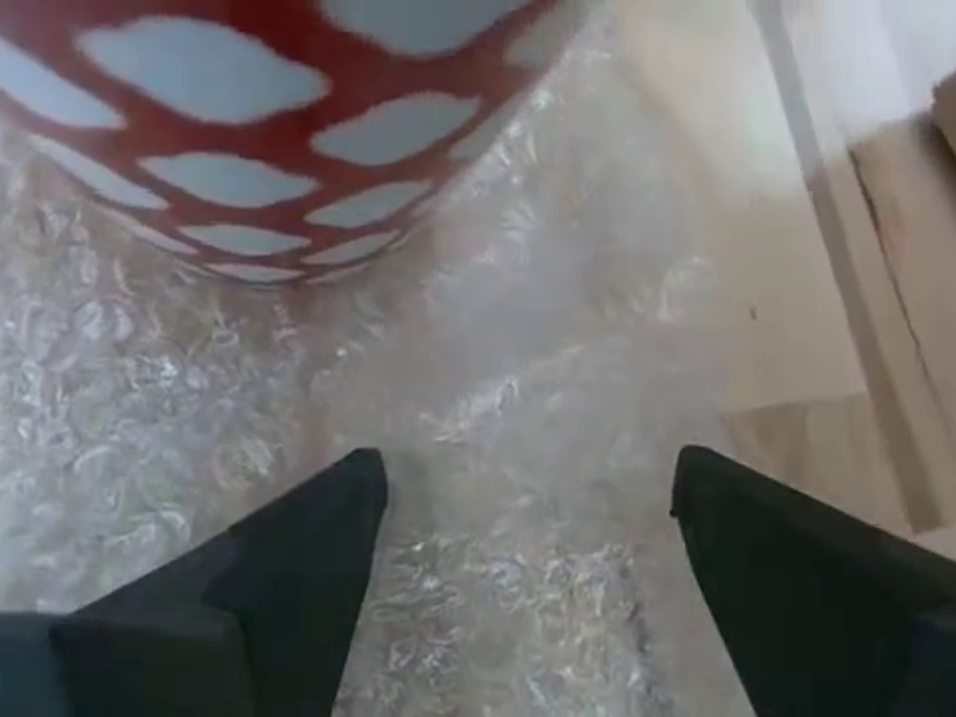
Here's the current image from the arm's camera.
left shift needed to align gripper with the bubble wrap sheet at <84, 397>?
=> yes
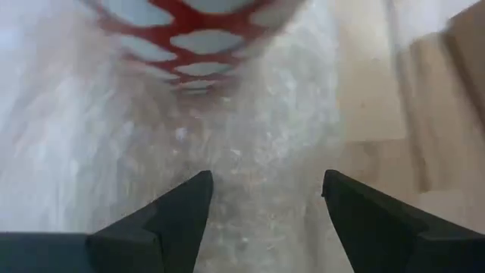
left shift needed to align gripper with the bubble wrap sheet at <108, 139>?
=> yes
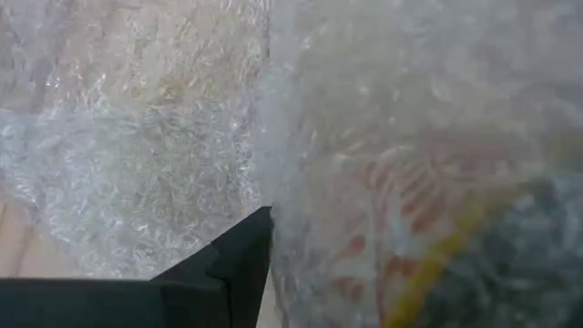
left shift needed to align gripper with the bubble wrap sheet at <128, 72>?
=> yes
